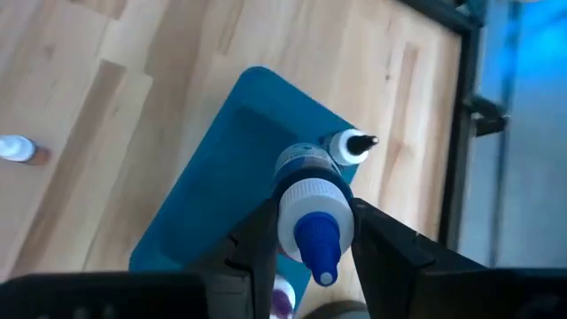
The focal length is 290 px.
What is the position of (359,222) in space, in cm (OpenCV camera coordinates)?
(2.2, 1.9, 8.8)

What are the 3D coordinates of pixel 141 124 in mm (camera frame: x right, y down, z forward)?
(-132, -32, 256)

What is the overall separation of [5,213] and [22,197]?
0.050 ft

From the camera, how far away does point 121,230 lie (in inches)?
9.53

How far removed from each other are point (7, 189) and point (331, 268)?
0.267 metres

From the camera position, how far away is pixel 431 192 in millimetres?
364

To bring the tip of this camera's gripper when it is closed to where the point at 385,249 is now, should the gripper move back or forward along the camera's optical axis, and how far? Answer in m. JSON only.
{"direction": "back", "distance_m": 0.038}

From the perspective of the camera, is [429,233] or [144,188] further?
[429,233]

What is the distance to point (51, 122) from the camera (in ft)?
0.764

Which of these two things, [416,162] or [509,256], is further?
[509,256]

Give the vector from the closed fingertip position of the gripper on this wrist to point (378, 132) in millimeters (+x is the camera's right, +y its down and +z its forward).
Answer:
(97, -52, 237)

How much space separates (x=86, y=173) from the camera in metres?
0.238

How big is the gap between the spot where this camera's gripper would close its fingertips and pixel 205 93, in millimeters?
211

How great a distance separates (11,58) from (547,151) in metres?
2.446

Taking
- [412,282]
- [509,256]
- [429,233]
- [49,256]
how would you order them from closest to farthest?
[412,282]
[49,256]
[429,233]
[509,256]

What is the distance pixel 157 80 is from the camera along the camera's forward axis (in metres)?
0.266

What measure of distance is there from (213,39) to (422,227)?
32.1cm

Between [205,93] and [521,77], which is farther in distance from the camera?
[521,77]

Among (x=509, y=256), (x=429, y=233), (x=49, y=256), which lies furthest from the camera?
(x=509, y=256)

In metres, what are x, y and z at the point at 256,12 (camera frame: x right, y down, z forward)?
(-0.035, -0.159, 0.309)

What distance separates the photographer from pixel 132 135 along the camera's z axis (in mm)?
253

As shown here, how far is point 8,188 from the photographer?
0.718ft

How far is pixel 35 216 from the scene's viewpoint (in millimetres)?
223

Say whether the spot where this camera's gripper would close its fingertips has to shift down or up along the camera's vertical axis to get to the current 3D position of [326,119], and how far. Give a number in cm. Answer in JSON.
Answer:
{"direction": "up", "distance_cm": 5.6}

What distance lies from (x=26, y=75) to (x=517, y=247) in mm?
2123

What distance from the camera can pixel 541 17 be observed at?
6.426 ft

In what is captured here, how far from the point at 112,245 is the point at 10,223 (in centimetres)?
7.1
